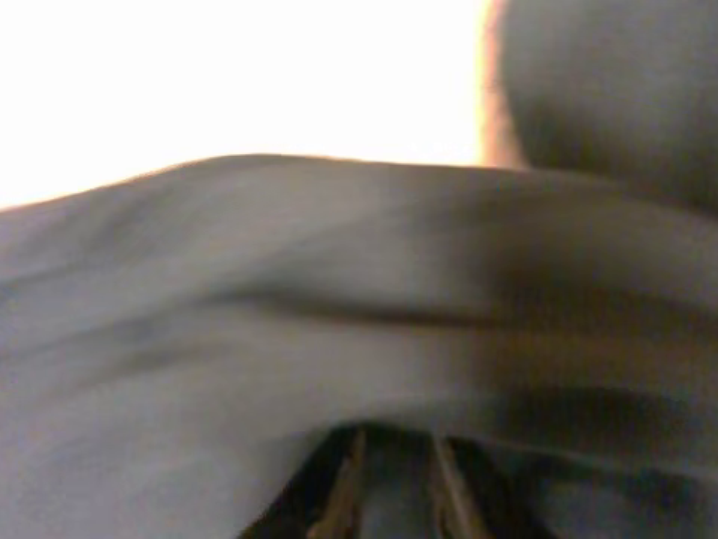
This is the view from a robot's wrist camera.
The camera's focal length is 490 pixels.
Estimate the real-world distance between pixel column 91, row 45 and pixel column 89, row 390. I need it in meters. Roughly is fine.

0.09 m

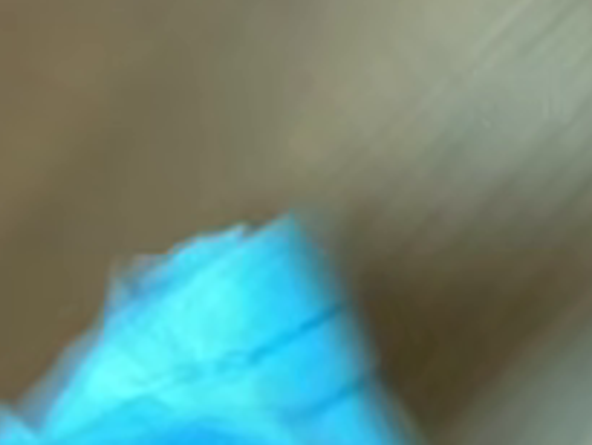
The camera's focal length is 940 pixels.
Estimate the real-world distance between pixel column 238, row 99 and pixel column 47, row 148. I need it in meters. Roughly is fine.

0.08 m

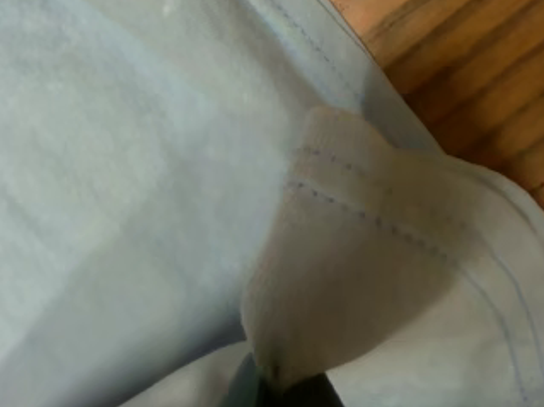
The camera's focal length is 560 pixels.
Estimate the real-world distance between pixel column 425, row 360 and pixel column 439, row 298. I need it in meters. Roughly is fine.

0.02 m

